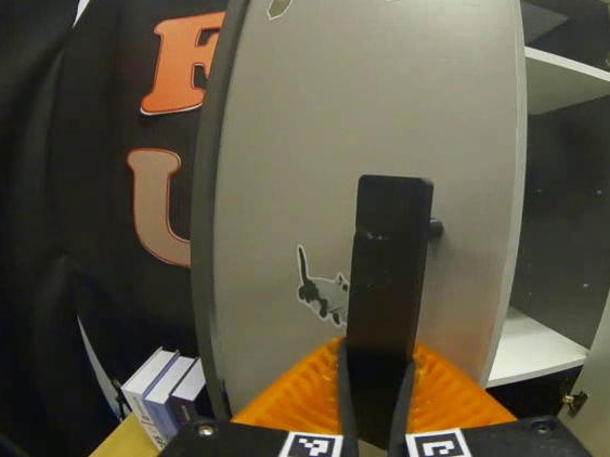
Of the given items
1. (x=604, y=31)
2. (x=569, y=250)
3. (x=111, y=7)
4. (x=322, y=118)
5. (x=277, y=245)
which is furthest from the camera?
(x=111, y=7)

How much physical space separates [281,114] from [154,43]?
79.3 centimetres

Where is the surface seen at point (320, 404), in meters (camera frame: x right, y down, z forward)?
(0.002, 0.067, 0.102)

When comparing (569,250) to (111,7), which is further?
(111,7)

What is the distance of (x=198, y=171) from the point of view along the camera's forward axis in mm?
301

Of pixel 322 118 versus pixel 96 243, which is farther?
pixel 96 243

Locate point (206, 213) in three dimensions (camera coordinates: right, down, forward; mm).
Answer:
(-90, -13, 307)

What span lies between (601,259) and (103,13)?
4.528ft

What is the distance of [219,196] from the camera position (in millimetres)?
304

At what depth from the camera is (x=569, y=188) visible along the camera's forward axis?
0.447 meters

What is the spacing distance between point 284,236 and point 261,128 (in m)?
0.096

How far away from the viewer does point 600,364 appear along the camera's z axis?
1.052ft

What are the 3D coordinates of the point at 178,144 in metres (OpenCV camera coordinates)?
(-0.319, -0.218, 0.792)

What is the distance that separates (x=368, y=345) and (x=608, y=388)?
1.517 feet

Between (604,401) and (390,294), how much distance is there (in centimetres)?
48.4

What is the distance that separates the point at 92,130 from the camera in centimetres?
79.3

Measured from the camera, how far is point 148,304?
0.894 meters

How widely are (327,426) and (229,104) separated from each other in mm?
287

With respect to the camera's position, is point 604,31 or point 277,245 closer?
point 277,245

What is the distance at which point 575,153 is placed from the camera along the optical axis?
0.424m

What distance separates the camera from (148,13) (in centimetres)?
73.9

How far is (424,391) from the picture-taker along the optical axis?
103mm

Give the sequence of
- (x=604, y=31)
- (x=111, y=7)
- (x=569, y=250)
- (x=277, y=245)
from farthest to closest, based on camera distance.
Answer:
(x=111, y=7) > (x=569, y=250) > (x=604, y=31) > (x=277, y=245)
